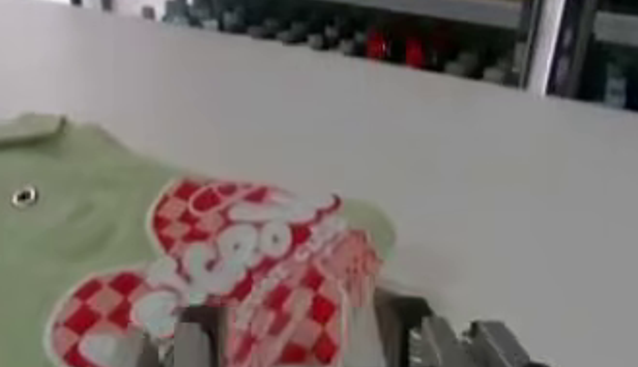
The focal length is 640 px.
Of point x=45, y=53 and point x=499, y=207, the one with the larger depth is point x=45, y=53.
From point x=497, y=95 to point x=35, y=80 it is 40.0 cm.
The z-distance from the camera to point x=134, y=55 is 60.8 cm.
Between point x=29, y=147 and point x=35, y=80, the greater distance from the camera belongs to point x=35, y=80.
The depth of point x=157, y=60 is 59.7 cm.
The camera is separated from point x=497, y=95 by 52.9 cm.
